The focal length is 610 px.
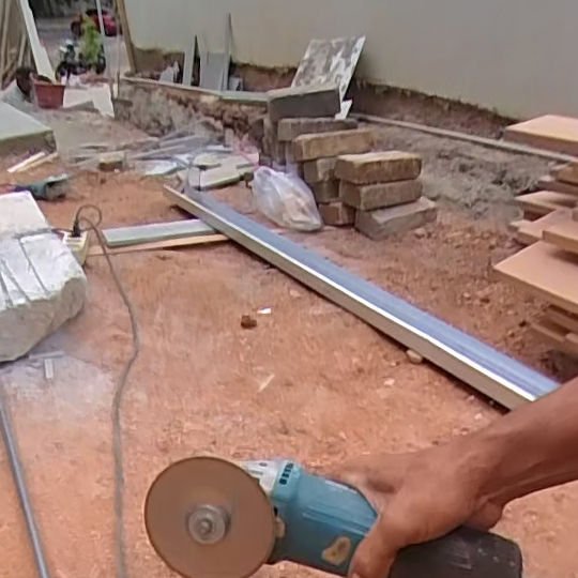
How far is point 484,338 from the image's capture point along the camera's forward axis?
3.613 feet

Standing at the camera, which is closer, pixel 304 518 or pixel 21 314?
pixel 304 518

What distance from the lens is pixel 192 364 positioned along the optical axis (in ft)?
3.451

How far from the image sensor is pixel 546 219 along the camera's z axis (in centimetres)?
107.9

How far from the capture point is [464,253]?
57.96 inches

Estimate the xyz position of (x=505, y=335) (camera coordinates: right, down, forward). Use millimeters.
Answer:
(398, 85, 1117)

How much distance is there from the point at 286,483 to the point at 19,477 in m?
0.485

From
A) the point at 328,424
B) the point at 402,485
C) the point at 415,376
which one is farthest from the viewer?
the point at 415,376

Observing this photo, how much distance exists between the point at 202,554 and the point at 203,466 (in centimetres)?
6.5

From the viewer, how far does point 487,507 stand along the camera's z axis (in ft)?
1.411

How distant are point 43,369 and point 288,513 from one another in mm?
714

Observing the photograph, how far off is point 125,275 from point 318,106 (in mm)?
766

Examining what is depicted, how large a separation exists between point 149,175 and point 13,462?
1755mm

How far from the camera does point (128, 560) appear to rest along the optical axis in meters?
0.682

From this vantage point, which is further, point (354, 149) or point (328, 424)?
point (354, 149)

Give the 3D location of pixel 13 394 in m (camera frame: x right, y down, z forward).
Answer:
(-0.431, 0.165, 0.951)

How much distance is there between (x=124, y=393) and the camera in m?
0.965

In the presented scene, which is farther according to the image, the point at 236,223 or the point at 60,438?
the point at 236,223

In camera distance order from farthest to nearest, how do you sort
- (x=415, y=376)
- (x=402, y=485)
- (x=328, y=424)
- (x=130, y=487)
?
(x=415, y=376) > (x=328, y=424) > (x=130, y=487) > (x=402, y=485)

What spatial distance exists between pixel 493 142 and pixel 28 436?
7.832ft

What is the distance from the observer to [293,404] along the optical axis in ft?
3.116

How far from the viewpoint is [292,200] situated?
1.558 m

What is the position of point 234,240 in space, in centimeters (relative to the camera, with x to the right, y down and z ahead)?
(-13.6, -12.3, 153.1)
